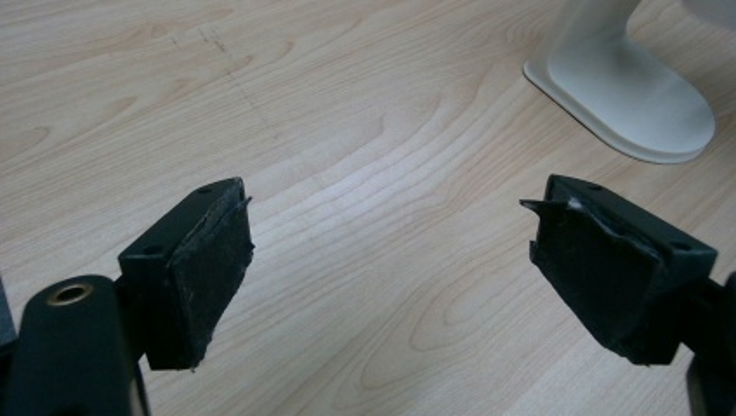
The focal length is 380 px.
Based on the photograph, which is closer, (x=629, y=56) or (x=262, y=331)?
(x=262, y=331)

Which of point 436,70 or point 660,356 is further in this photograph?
point 436,70

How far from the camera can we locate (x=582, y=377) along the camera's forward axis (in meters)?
0.183

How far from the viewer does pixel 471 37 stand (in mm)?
311

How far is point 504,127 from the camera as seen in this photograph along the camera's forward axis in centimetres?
26.2

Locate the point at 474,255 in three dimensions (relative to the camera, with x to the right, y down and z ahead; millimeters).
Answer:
(59, 26, 211)

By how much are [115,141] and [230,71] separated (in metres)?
0.086

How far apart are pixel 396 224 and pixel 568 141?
0.473ft

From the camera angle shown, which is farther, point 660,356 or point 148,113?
point 148,113

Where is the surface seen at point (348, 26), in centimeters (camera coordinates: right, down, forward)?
(-1.6, -14.6, 30.1)

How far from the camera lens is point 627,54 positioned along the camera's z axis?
0.985ft

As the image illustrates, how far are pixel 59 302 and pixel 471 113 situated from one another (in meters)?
0.252

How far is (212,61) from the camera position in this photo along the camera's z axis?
26.5 centimetres

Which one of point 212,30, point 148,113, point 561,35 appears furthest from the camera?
point 212,30

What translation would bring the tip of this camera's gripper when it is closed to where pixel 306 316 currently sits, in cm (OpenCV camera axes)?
(-3.5, 5.8, 7.7)

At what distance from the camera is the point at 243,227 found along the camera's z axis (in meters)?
0.103

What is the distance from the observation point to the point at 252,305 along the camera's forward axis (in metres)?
0.184

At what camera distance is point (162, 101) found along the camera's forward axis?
9.54 inches

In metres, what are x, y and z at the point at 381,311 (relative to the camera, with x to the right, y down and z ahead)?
(0.006, 0.052, 0.190)

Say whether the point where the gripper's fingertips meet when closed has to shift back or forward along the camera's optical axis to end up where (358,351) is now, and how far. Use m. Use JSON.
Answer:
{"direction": "forward", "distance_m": 0.071}

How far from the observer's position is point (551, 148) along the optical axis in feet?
0.843

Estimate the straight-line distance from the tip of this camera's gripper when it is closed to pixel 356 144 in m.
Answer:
0.139

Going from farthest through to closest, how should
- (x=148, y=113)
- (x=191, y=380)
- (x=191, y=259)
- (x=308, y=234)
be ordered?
1. (x=148, y=113)
2. (x=308, y=234)
3. (x=191, y=380)
4. (x=191, y=259)

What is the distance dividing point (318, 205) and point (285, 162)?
36mm

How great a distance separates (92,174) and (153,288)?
0.610 feet

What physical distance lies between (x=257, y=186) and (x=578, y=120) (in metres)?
0.229

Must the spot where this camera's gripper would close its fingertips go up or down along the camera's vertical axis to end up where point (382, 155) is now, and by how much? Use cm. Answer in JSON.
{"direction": "up", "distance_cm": 2.9}
